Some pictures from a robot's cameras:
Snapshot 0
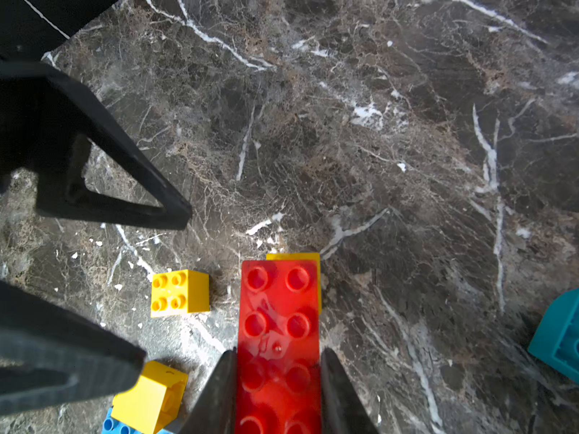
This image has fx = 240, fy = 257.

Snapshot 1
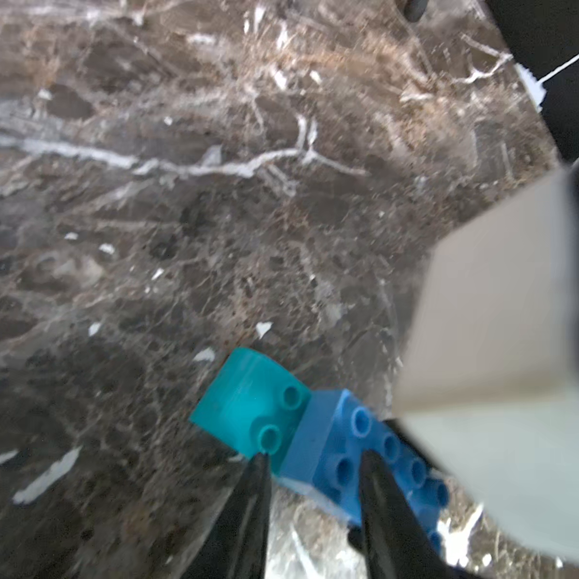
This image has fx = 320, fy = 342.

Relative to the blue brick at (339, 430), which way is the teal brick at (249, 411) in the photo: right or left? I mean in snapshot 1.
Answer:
left
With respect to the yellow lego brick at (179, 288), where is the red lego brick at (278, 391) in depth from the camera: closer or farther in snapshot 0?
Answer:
closer
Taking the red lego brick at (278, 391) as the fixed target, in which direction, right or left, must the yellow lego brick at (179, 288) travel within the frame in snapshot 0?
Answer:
right
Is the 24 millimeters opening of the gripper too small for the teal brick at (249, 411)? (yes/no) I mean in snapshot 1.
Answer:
yes
